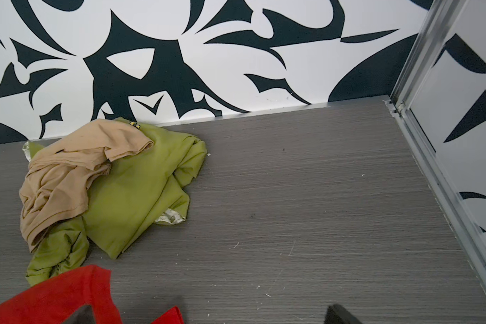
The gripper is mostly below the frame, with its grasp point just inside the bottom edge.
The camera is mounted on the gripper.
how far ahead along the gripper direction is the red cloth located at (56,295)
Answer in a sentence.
The forward offset of the red cloth located at (56,295) from the gripper's fingertips along the gripper's pointing direction is 0.084 meters.
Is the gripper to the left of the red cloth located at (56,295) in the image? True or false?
False
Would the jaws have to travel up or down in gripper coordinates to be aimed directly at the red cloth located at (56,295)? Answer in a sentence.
For pointing at the red cloth located at (56,295), the required vertical shift in the gripper frame is down.
